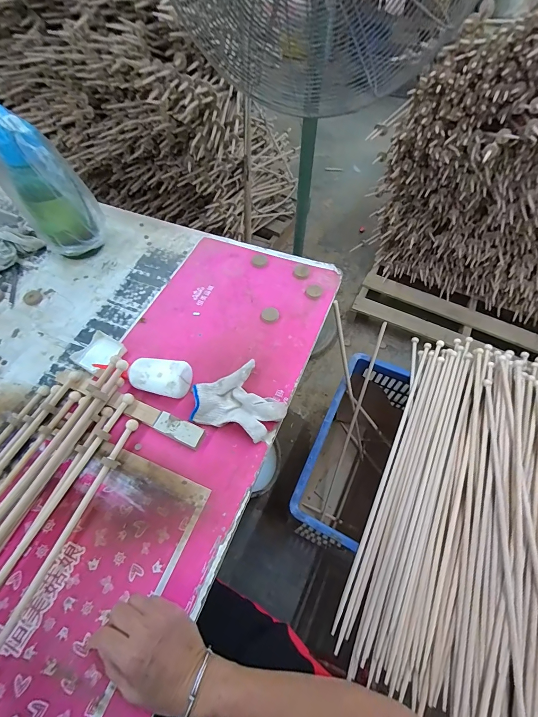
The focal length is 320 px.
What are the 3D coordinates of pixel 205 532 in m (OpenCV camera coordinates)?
(-0.091, 0.247, 0.451)

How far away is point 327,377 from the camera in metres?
1.262

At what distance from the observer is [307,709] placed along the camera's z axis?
12.22 inches

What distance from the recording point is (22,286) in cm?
70.2

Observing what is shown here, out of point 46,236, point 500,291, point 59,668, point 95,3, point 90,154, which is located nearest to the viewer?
point 59,668

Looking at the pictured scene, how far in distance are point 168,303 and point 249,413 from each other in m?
0.316

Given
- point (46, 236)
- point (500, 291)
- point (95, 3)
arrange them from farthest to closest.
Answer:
1. point (500, 291)
2. point (95, 3)
3. point (46, 236)

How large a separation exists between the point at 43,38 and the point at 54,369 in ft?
3.542

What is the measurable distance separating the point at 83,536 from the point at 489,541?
0.712 m

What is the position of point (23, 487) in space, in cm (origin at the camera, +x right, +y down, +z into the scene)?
(-34.1, 17.9, 44.2)

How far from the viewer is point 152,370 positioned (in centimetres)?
52.5

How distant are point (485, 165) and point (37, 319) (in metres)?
1.326

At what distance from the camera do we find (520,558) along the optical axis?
58.4 centimetres

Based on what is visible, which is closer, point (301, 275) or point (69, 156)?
point (301, 275)

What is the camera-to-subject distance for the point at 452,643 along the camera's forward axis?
548 millimetres

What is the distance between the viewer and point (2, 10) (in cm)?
92.3

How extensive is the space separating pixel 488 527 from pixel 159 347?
73.0 cm

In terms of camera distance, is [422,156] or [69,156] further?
[69,156]

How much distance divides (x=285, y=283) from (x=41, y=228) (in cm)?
54.9

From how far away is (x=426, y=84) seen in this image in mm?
918

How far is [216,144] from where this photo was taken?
100.6 centimetres

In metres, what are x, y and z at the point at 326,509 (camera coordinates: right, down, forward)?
(0.182, 0.484, 1.015)
